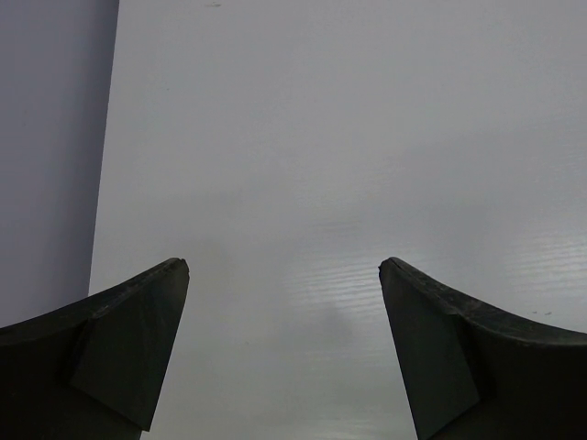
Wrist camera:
How distant is pixel 53,317 from pixel 372,280?
[a] 0.201 m
[b] 0.312 m
[c] 0.130 m
a
What depth would a depth sensor at the camera report for pixel 306,48?
[a] 0.165 m
[b] 0.085 m
[c] 0.322 m
c
Depth of pixel 76,328 from the viewer?
[a] 0.037 m
[b] 0.079 m
b
Depth check: which is nearer the camera, pixel 53,317 or pixel 145,136?
[a] pixel 53,317
[b] pixel 145,136
a
Compute the norm of the vector from pixel 60,32 to pixel 145,136.
[a] 0.153 m
[b] 0.278 m
a
